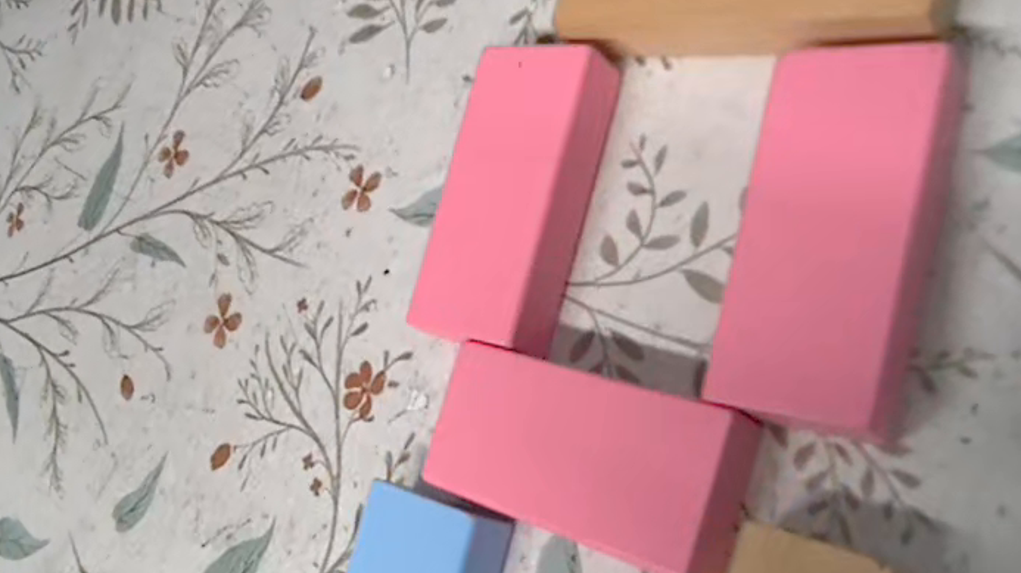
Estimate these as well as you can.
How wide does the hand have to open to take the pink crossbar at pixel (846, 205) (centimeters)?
About 3.1 cm.

